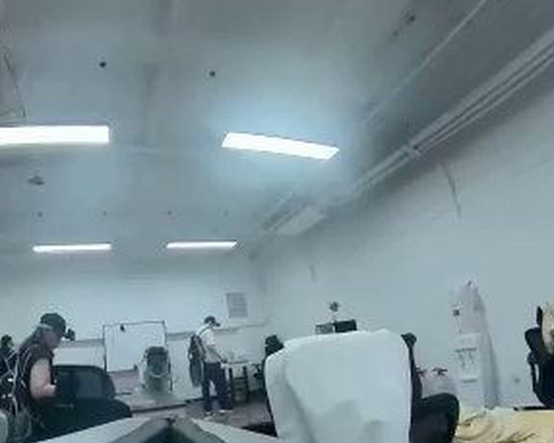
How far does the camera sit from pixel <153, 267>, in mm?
5713 millimetres
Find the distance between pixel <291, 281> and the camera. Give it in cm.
614.3 centimetres
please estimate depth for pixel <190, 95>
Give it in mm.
3264 millimetres
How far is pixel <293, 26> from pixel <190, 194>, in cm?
289.3 centimetres
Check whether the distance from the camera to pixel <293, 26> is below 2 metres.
no
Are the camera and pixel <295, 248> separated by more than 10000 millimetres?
no
